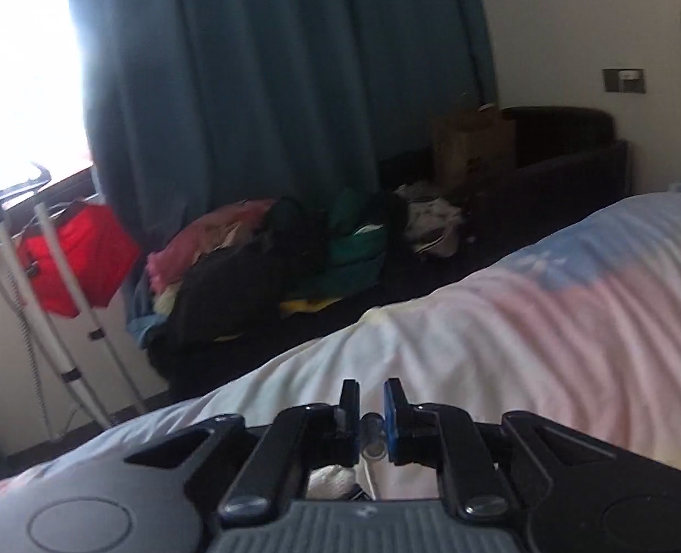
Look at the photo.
The estimated depth of pixel (59, 208) from the camera is 0.942 m.
The camera sees pixel (331, 191) at a depth of 1.442 m.
The estimated distance from pixel (150, 423) to pixel (331, 191) is 1.146 m.
From the look of it, pixel (556, 547) is 0.041 m from the camera.
